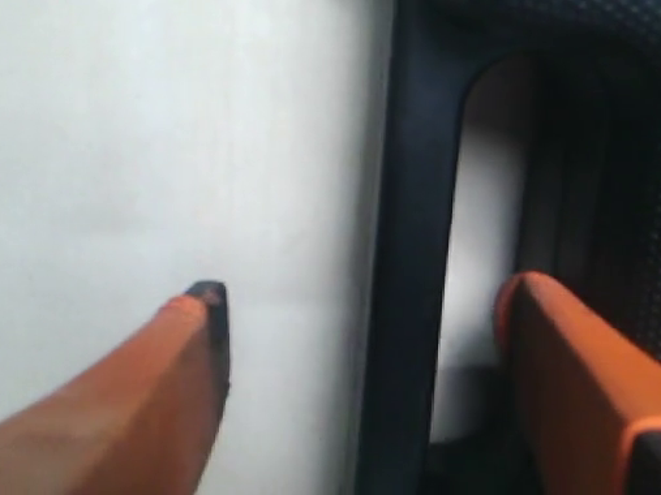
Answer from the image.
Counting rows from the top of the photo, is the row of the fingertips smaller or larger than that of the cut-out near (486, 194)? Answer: larger
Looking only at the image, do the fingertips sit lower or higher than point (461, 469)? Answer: higher
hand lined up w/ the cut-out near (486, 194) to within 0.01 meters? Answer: no
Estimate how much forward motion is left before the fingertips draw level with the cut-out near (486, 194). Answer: 0.036 meters
